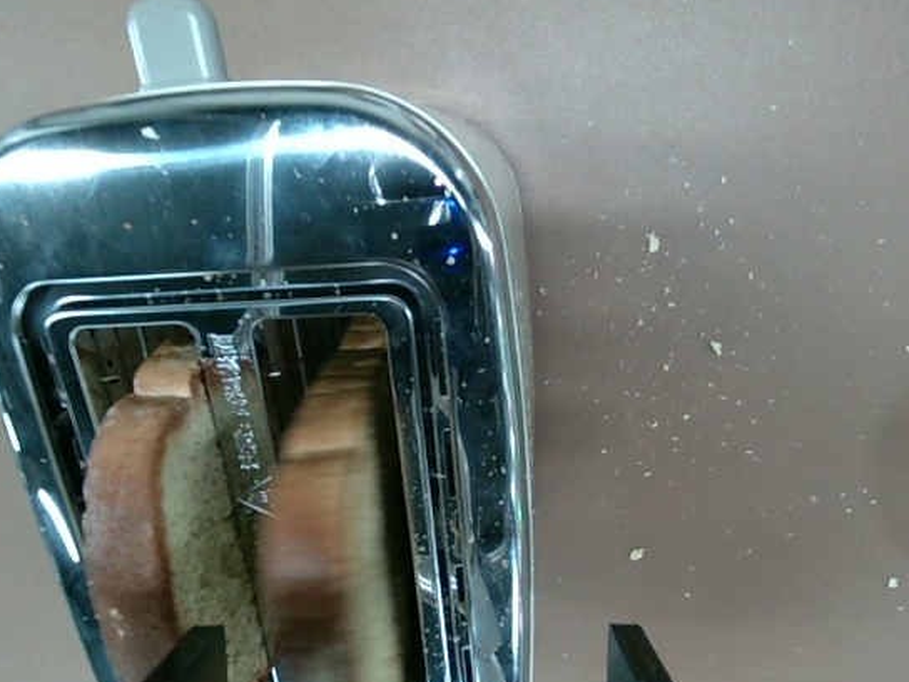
> If the toaster were slid sideways to the farther side edge of the photo, which edge would it reach, right or left?
a: left
b: right
b
> Which half of the picture would contain the toaster, left or right, after a flip that keeps the left and right edges where they are?
a: right
b: left
b
